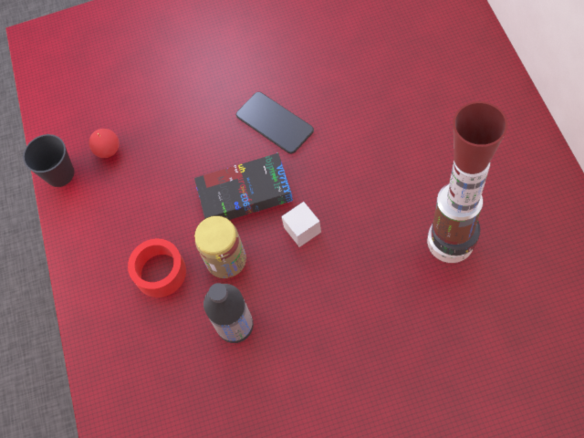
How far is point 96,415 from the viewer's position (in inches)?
54.13

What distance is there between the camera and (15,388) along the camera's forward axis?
2142 millimetres

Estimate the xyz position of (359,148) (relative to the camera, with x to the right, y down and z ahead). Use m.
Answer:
(0.137, -0.143, 1.560)

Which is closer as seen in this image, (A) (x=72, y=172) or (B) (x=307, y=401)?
(B) (x=307, y=401)

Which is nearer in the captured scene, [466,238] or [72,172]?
[466,238]

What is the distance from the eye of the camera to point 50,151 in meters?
1.575

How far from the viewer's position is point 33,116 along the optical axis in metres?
1.668

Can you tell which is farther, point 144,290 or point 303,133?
point 303,133

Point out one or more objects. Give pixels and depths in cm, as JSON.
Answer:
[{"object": "phone", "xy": [275, 122], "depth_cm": 159.4}, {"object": "box", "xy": [244, 188], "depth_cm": 150.1}, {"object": "cube", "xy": [301, 224], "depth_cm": 144.3}]

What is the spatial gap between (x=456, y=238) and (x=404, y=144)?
0.923 ft

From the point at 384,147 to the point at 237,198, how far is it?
0.316m

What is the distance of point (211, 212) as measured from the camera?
1486 mm

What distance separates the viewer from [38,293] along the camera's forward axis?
7.413 ft

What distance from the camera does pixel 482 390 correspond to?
1335 millimetres

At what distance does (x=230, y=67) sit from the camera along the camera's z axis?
167.5 cm

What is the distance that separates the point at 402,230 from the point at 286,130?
323 mm

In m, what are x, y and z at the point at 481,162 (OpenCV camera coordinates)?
(0.274, -0.081, 1.123)

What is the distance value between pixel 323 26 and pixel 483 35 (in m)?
0.343
